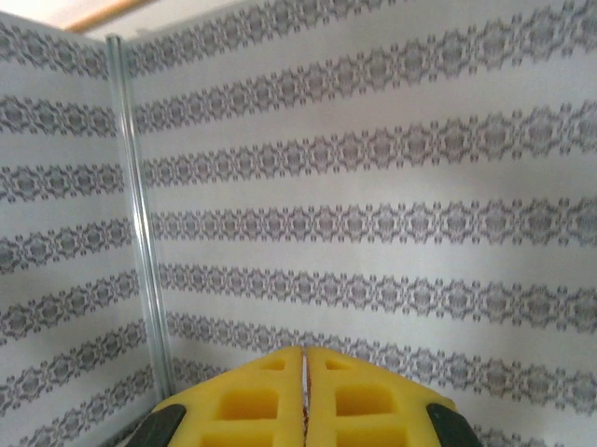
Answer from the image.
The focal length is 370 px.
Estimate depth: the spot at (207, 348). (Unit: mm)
937 mm
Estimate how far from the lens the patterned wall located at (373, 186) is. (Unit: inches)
26.2 in
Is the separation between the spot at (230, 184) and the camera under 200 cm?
Yes
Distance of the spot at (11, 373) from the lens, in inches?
27.8 in
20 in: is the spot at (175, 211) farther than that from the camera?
Yes
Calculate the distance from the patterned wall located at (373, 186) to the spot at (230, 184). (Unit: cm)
32.3 cm
